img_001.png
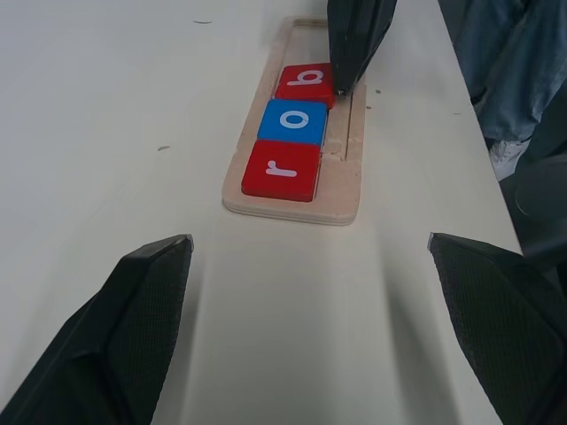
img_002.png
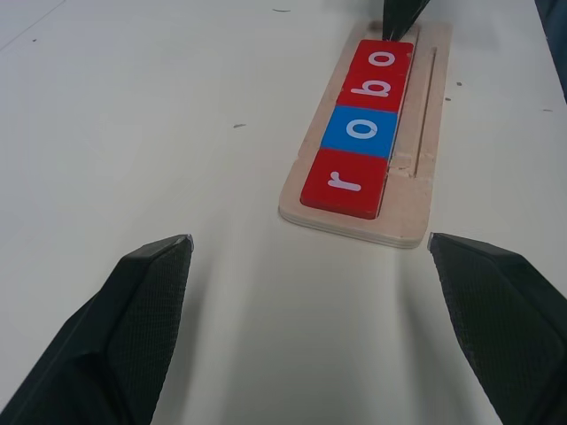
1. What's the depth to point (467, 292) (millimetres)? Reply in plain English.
It's about 84 mm away.
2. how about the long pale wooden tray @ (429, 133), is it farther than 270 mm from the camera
No
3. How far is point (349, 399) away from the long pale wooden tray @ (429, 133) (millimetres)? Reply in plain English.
~120 mm
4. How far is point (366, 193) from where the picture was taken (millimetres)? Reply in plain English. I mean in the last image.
That's 138 mm.
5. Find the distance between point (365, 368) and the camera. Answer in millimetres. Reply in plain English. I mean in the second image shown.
110 mm or so.
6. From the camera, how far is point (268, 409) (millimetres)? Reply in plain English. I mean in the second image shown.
That's 106 mm.
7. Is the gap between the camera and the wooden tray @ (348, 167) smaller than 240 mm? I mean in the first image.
Yes
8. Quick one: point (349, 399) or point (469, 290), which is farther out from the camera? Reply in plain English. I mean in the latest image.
That's point (349, 399).
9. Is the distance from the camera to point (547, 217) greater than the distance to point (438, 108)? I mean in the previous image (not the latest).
Yes
